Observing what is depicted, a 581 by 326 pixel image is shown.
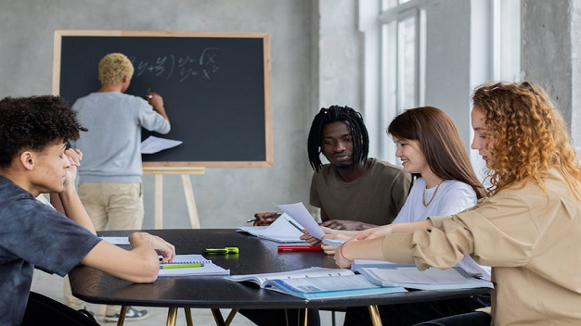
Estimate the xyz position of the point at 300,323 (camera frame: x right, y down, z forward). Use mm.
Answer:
(29, 474, 2248)

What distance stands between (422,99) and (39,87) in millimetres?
3479

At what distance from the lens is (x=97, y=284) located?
1828mm

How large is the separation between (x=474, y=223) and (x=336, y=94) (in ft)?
16.3

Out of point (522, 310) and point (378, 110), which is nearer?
point (522, 310)

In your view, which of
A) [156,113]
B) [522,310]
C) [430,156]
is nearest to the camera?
[522,310]

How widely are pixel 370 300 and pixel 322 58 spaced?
5.06 metres

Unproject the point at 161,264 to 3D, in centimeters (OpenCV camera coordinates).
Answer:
(-36, 28, 210)

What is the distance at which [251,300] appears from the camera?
5.38 ft

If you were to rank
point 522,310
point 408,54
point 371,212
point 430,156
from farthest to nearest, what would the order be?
point 408,54 > point 371,212 > point 430,156 > point 522,310

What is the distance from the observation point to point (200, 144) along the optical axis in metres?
4.92

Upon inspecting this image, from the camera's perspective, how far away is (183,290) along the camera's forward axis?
5.78 ft

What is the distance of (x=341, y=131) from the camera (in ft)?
10.9

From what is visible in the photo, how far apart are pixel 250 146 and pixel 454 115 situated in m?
1.32

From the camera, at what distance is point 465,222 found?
1.68 metres

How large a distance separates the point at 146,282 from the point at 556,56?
6.11 ft

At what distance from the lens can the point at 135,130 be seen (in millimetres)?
4541

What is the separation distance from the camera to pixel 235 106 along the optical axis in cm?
501

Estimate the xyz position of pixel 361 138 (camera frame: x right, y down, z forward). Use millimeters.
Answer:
(312, -108, 3352)

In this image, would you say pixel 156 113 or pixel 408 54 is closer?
pixel 156 113

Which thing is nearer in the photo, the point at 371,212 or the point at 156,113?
the point at 371,212

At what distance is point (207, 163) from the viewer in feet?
16.0

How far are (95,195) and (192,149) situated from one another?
75cm
